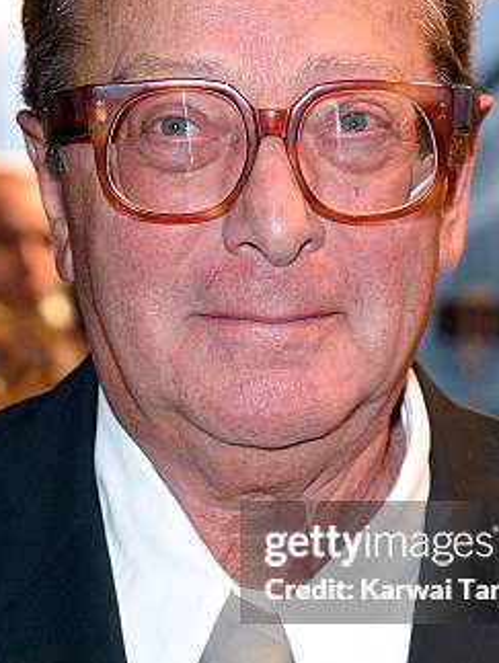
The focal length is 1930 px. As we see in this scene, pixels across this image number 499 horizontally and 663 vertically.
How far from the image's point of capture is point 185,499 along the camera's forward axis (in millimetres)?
1903

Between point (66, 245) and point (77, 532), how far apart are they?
317 mm

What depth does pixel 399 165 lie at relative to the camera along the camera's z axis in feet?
6.06

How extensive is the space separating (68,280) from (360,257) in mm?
347

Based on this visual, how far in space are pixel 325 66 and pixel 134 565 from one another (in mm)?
515

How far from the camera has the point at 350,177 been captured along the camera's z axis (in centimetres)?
181

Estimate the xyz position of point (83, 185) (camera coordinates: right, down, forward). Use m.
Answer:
(-0.16, -0.14, 1.89)

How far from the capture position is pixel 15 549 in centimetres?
186

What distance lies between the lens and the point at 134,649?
1836mm

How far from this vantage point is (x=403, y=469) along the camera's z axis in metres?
1.99

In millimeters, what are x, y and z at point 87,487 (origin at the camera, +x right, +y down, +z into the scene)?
(-160, 154, 1900)

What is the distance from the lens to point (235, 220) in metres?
1.77

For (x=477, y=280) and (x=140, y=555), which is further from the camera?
(x=477, y=280)

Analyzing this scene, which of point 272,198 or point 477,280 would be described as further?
point 477,280

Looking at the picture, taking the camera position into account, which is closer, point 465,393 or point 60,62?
point 60,62

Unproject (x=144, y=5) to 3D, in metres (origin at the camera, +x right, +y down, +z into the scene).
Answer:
(-0.10, -0.31, 1.81)

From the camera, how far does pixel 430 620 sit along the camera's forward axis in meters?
1.86

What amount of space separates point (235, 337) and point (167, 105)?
0.22 metres

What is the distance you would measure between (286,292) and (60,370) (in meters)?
1.53

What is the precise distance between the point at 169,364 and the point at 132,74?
274 millimetres

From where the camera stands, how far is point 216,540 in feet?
6.25
